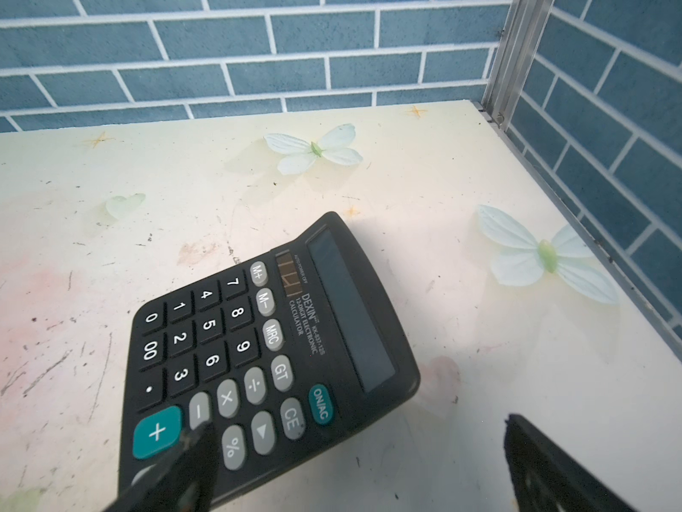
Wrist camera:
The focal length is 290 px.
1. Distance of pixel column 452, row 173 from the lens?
roughly 29.4 centimeters
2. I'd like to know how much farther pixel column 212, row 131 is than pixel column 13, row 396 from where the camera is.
roughly 19.6 centimeters
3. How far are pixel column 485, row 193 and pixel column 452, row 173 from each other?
roughly 4.0 centimeters
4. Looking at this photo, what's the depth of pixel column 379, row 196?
roughly 27.6 centimeters
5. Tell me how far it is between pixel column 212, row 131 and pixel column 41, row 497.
roughly 34.1 centimeters
